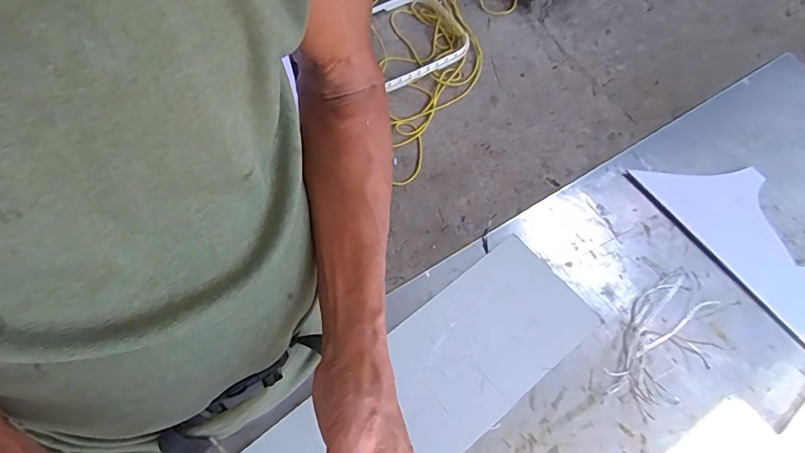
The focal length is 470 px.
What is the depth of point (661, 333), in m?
0.516
